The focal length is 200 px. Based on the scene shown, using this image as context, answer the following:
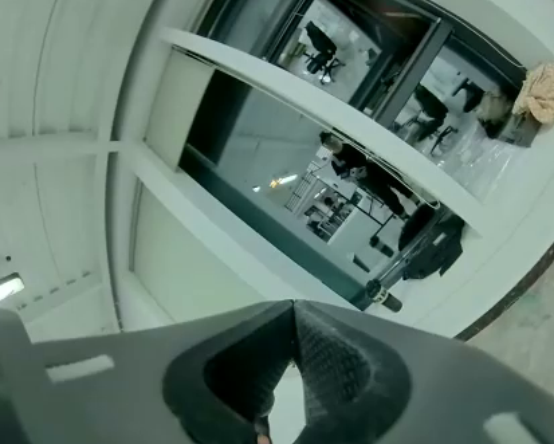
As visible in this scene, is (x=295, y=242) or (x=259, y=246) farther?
(x=295, y=242)

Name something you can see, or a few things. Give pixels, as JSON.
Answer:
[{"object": "window", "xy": [274, 134]}]

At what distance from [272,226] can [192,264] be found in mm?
739

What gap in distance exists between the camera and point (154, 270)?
1.95m

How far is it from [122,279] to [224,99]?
2352 mm

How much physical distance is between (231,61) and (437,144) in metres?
3.52

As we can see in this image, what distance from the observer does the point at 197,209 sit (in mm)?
1152

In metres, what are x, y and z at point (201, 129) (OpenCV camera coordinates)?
(-0.656, -0.777, 1.591)

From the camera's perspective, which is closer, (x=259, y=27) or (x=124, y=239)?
(x=259, y=27)

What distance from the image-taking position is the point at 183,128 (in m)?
1.18

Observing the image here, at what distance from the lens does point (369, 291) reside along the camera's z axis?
0.86m

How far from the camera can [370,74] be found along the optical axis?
1.23 metres

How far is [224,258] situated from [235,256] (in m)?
0.09

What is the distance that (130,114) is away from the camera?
1.18 m

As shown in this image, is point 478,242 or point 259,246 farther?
point 259,246

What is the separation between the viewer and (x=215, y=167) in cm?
161.0

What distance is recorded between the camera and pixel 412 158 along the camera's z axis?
0.59 meters

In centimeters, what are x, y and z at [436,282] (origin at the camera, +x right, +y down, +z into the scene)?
(66.2, 27.0, 69.0)
